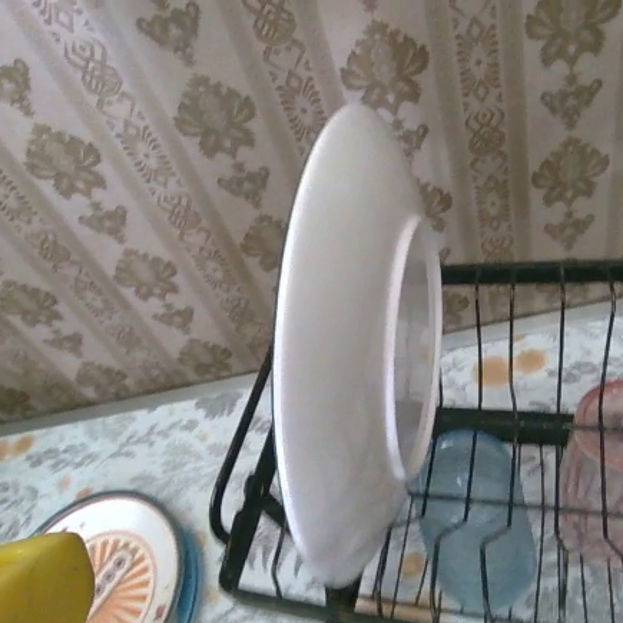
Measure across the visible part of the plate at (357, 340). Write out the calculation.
True size ≈ 17.9 cm
Opposite edges: (342, 585), (371, 110)
Size in pixels = √((371 - 342)² + (585 - 110)²) = 476 px
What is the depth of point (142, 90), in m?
0.434
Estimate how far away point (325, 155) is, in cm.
17.2
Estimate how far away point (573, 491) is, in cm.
37.0
